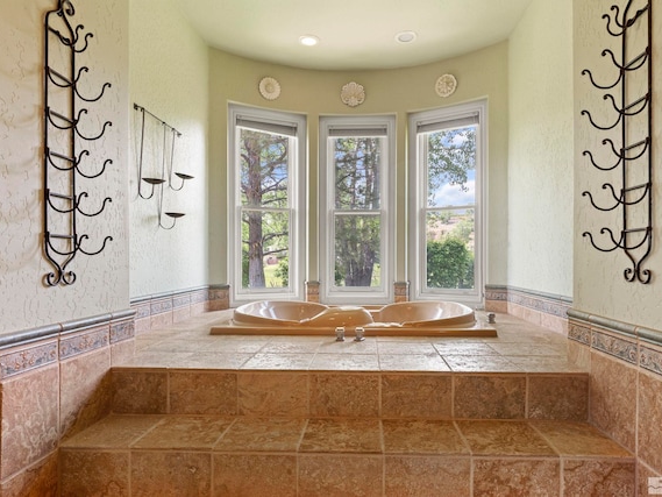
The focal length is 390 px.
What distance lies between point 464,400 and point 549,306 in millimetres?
1231

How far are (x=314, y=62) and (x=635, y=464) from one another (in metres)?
3.28

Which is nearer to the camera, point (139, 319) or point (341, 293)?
point (139, 319)

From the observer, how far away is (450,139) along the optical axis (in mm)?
3333

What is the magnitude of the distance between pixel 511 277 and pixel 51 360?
282 cm

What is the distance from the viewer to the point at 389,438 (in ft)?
4.42

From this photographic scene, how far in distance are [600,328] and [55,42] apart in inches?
83.9

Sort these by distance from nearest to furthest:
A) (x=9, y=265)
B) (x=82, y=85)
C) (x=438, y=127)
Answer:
(x=9, y=265)
(x=82, y=85)
(x=438, y=127)

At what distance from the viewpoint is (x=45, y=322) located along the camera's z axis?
4.24 feet

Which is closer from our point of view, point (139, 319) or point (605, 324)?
point (605, 324)

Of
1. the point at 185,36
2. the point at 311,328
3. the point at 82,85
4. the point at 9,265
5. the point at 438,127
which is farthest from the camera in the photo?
the point at 438,127

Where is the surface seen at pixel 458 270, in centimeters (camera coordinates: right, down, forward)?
(109, 19, 327)

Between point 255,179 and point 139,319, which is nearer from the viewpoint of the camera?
point 139,319

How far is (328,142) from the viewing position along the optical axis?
11.5ft

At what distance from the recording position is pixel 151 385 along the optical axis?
1.59 metres

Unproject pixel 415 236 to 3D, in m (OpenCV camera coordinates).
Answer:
(0.76, -0.10, 3.42)

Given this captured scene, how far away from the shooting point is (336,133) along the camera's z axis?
351 cm

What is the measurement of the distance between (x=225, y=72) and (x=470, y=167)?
2.18 metres

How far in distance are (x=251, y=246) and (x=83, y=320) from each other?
1988 millimetres

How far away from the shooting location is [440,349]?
1.90 metres

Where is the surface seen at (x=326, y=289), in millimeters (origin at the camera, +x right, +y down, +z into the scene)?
(-37, 362, 3471)

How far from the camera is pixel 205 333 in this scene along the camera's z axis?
2.33 metres

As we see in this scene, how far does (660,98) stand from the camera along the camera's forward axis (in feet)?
3.62
